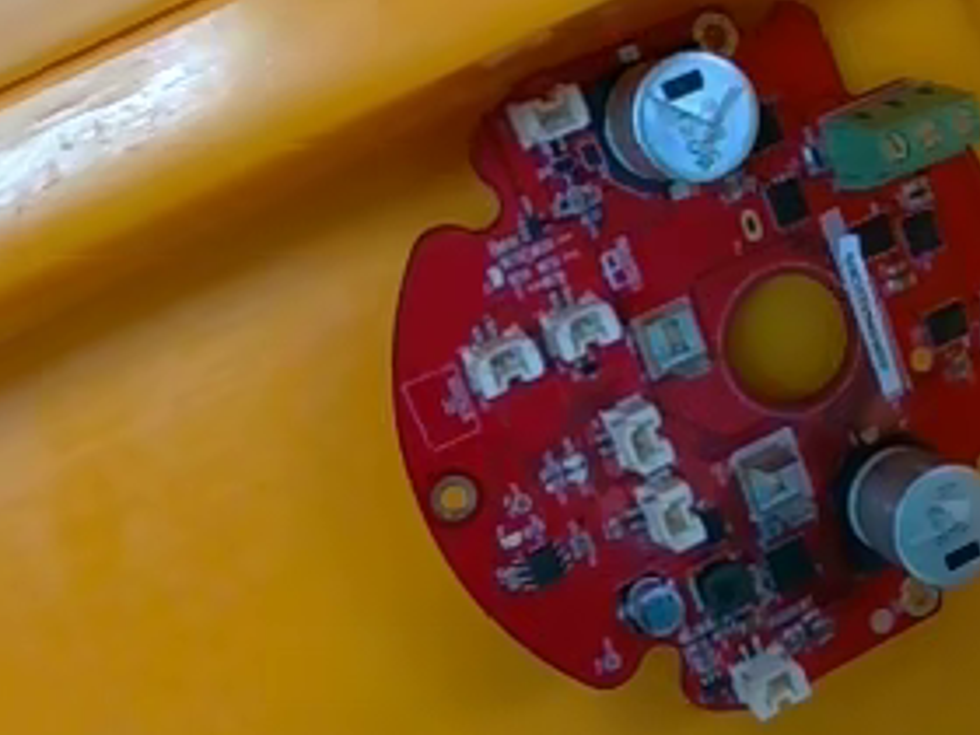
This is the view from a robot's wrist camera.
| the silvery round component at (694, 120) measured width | 1.8 cm |
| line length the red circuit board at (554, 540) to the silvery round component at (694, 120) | 5.8 cm |
